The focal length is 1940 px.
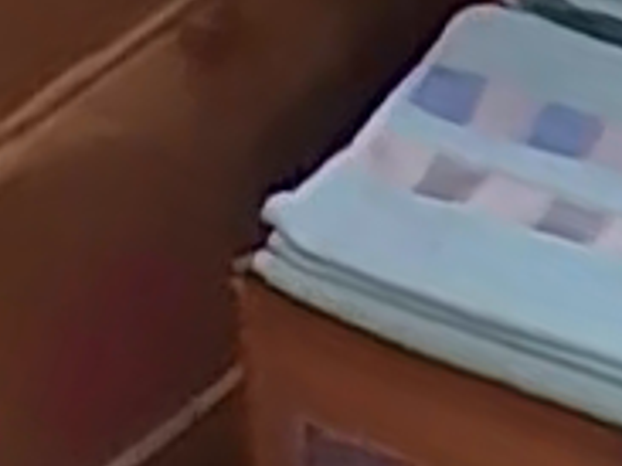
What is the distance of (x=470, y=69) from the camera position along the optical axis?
74.2 cm

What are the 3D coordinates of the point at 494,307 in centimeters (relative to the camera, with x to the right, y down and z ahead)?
(6.1, 2.5, 64.1)

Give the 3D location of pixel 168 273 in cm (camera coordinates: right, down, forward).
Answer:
(-6.9, 2.0, 96.4)

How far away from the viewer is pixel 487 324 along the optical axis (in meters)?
0.639

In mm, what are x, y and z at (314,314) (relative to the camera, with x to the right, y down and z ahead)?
(1, 28, 678)

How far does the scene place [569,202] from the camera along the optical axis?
68.9cm

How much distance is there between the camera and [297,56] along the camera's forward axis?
1.011 meters

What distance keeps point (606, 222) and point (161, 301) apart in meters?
0.341

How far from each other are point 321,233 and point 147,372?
1.025 feet

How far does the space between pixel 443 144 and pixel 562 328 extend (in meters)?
0.114

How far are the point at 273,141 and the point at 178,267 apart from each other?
91mm

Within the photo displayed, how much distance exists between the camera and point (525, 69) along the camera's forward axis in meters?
0.744

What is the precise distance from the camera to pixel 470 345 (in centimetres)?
64.5

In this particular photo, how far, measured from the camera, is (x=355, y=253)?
0.669m

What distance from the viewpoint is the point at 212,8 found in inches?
36.74

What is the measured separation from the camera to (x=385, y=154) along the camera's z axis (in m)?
0.711
